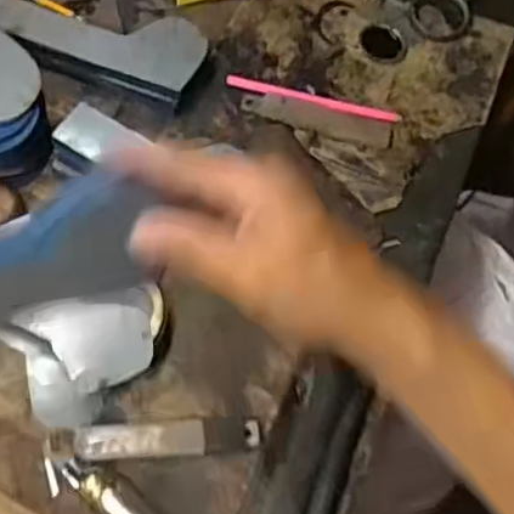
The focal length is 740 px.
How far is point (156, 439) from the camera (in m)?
0.485
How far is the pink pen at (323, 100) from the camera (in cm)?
65.2
